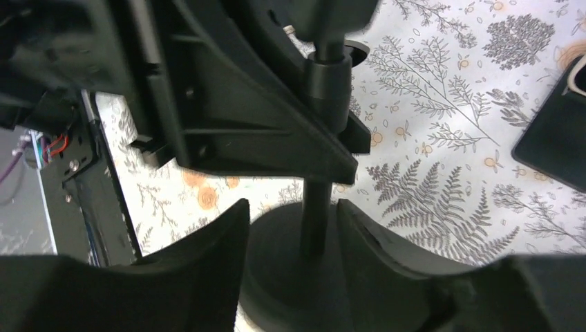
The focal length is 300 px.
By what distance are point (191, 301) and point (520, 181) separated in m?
0.309

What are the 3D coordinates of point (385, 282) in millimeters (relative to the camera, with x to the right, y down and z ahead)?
(23, 29, 76)

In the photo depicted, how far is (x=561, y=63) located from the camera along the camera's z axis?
0.284 metres

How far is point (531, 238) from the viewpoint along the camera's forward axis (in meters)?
0.262

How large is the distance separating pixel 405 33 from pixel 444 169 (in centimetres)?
16.2

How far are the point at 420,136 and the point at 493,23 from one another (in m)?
0.143

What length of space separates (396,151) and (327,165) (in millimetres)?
201

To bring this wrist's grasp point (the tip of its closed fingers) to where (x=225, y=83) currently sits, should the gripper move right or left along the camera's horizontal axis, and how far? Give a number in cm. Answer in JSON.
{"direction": "left", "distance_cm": 2.9}

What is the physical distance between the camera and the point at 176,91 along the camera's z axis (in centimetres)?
12.3

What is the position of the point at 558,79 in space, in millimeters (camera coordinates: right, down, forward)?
(250, -86, 282)

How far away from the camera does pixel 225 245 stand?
4.06 inches

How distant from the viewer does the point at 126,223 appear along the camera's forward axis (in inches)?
15.69

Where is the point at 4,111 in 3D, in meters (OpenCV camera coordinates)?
(-0.373, -0.074, 0.379)

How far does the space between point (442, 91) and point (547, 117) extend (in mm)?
94

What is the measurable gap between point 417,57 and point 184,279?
1.115ft

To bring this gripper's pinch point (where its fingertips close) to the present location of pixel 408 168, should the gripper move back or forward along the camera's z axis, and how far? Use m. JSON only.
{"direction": "forward", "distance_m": 0.157}

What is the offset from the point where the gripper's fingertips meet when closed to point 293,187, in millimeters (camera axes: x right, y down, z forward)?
(-2, 2, 190)

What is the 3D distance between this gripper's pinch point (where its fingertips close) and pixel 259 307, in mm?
75

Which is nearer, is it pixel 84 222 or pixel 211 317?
pixel 211 317

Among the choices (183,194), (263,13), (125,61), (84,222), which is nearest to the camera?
(125,61)

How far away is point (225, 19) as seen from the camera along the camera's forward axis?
0.116 meters

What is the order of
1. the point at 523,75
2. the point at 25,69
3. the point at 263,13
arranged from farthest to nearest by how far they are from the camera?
1. the point at 523,75
2. the point at 25,69
3. the point at 263,13

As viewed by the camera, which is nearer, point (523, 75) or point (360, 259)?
point (360, 259)

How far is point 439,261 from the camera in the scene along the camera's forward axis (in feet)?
0.241

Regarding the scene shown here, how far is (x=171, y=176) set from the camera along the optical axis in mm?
394

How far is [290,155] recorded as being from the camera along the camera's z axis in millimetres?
137

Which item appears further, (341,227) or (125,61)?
(341,227)
